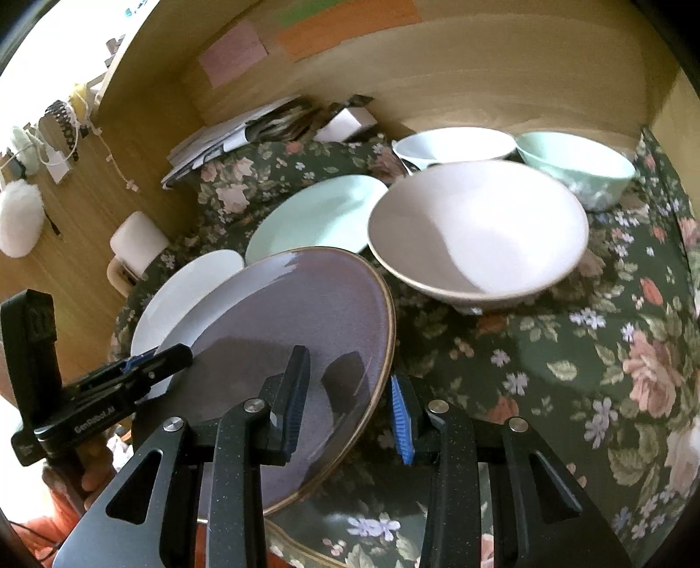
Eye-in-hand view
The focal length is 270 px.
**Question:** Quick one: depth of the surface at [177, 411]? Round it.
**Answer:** I'd say 14 centimetres.

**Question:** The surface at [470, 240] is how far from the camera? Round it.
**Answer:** About 21 centimetres.

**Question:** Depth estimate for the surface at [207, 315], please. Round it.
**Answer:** Estimated at 20 centimetres.

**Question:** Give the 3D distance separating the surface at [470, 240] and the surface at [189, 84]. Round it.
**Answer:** Close to 59 centimetres.

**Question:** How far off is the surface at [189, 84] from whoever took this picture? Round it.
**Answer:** The surface at [189, 84] sits about 37 centimetres away.

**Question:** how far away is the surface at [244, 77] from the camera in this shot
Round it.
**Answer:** Approximately 34 centimetres.

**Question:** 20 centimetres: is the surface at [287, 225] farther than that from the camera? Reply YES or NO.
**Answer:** YES

